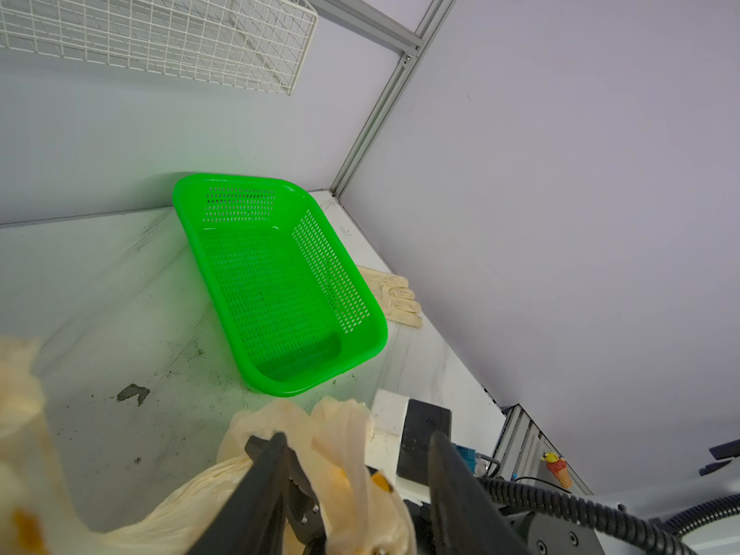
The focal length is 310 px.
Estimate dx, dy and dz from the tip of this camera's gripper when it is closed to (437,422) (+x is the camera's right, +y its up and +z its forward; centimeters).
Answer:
(4.1, -2.6, 8.1)

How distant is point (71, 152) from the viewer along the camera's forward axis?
40.9 centimetres

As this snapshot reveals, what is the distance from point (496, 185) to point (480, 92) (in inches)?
7.18

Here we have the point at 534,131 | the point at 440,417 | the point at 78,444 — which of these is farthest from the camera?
the point at 534,131

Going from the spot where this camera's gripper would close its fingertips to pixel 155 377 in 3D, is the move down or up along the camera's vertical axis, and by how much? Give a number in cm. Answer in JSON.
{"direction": "down", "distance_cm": 7.2}

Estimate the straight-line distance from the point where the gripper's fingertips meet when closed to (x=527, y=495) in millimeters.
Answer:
159

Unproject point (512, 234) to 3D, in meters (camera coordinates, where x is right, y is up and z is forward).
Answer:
(0.309, 0.088, 0.688)

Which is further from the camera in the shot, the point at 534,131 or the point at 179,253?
the point at 534,131

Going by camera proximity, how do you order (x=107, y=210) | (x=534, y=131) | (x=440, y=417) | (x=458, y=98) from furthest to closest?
(x=458, y=98) → (x=534, y=131) → (x=107, y=210) → (x=440, y=417)

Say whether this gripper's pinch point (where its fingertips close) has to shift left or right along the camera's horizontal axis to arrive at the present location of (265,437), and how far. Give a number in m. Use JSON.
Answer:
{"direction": "left", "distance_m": 0.068}

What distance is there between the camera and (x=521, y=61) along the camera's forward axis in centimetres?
60.2

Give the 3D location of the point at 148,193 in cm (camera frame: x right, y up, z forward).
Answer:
(-38.6, 13.7, 53.2)

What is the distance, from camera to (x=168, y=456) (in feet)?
1.198

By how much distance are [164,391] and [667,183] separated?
0.823 meters

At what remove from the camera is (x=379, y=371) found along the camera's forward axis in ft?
2.006

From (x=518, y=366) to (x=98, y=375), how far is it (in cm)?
78.6

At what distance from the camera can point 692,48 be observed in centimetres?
47.8

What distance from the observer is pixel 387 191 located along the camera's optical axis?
837 millimetres

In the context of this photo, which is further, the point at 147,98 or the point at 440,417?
the point at 147,98

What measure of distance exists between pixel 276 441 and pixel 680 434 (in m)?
0.838

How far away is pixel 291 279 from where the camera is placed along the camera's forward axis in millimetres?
614

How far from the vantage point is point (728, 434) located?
0.568 meters

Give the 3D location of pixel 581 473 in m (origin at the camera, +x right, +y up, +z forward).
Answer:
(0.483, -0.418, 0.730)

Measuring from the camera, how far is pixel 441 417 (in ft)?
0.589

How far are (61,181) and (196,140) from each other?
0.191 m

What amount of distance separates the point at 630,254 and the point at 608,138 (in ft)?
0.653

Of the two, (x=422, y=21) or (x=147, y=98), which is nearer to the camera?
(x=147, y=98)
